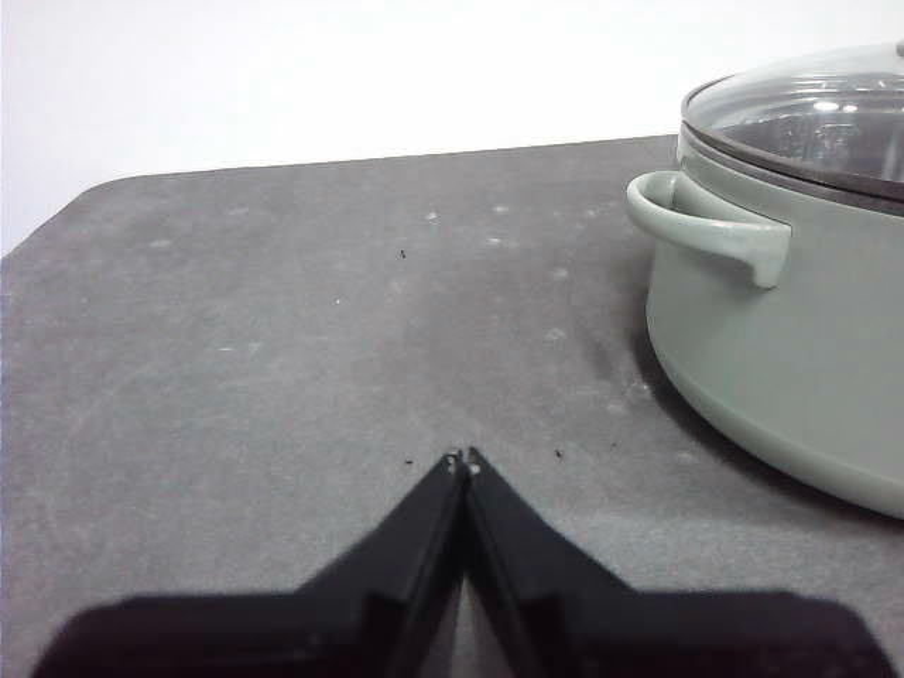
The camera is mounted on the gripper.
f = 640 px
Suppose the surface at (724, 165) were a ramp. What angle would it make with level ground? 82°
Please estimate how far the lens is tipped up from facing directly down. 58°
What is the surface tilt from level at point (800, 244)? 86°
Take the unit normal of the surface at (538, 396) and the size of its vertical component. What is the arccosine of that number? 0°
